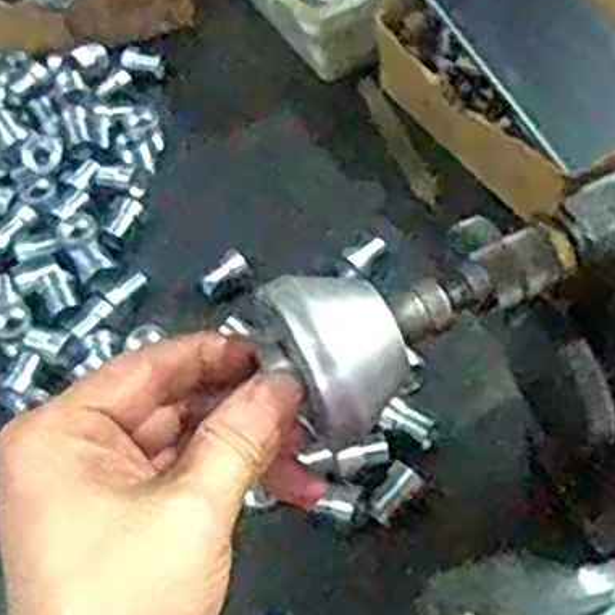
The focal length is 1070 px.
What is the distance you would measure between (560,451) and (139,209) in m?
0.25

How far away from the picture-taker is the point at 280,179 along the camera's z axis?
1.904 ft

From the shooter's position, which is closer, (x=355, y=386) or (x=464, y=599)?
(x=355, y=386)

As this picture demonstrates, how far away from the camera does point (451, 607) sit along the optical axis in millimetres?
433

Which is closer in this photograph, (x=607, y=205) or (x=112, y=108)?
(x=607, y=205)

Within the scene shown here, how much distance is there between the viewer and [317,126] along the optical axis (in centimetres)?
60.5

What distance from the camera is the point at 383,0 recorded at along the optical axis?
0.57 m

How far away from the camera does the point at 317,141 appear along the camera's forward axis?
597mm

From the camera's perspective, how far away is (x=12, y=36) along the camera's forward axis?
0.64 meters

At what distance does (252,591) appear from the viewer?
17.08 inches

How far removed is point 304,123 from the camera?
0.61 metres

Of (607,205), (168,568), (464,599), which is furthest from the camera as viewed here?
(464,599)

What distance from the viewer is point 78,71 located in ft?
2.01

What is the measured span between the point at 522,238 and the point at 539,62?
0.938 feet

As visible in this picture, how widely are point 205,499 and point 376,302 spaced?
0.08 metres

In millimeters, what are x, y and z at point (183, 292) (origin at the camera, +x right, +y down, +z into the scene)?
(-61, -7, 528)

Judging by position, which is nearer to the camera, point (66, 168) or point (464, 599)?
point (464, 599)

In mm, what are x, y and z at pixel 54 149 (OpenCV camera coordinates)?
(-140, -87, 585)

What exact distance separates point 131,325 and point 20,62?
0.21m

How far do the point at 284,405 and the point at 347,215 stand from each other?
26.4cm

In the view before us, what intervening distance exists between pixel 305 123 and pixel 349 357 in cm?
32.7

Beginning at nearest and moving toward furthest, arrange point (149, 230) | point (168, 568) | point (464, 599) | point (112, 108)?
1. point (168, 568)
2. point (464, 599)
3. point (149, 230)
4. point (112, 108)

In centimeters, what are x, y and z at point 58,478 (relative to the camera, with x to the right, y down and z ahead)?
(-6.4, 4.4, 27.6)
